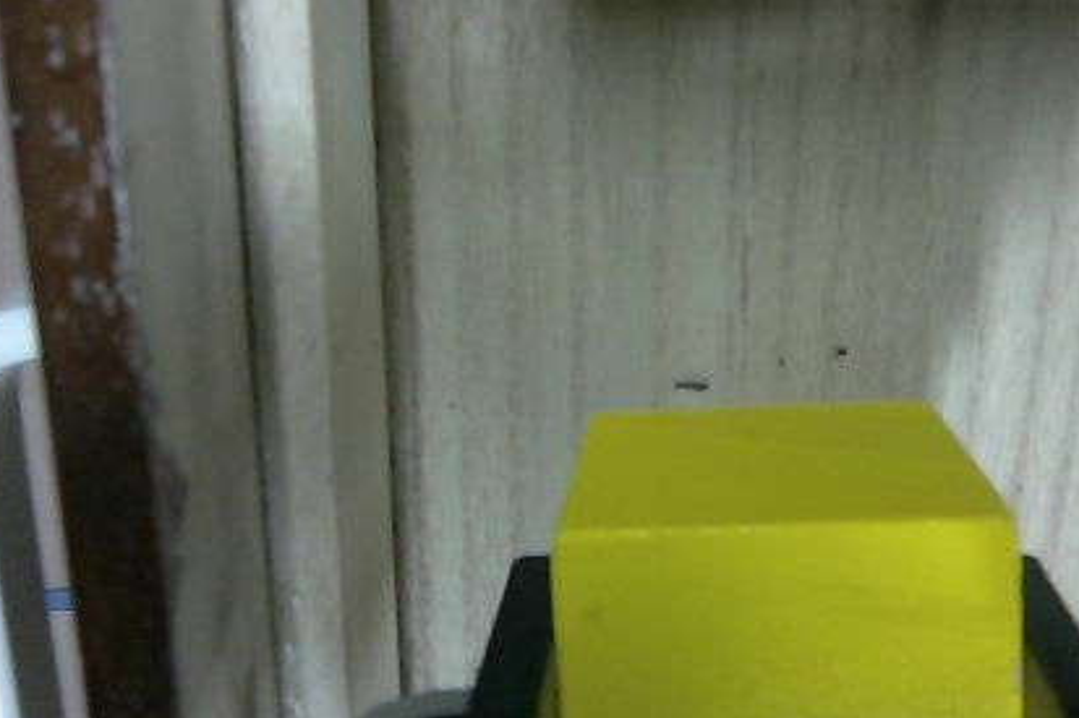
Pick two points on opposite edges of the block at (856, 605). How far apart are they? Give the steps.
Actual size ≈ 5.1 cm
Endpoints: (552, 605), (1022, 605)
Apparent size = 1022 - 552 = 470 px
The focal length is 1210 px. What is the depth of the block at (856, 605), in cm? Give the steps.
Distance from the camera = focal length × actual size / apparent size = 1210 × 5.1 / 470 = 13.1 cm
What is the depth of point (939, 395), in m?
0.20
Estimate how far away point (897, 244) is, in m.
0.19
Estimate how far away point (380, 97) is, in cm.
17.4
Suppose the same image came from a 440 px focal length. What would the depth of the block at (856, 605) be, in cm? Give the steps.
Distance from the camera = focal length × actual size / apparent size = 440 × 5.1 / 470 = 4.8 cm
